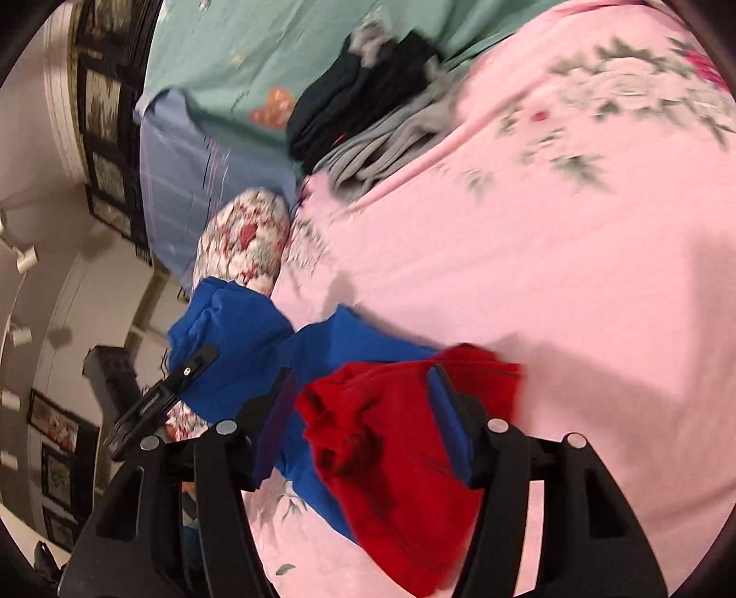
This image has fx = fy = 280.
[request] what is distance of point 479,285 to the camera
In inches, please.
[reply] 8.3
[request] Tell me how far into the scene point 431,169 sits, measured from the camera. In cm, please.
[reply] 32.4
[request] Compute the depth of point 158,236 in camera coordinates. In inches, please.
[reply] 49.3
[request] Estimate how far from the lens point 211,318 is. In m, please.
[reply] 0.238
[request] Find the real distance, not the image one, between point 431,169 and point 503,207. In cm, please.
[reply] 14.2
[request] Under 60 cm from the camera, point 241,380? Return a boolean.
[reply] true
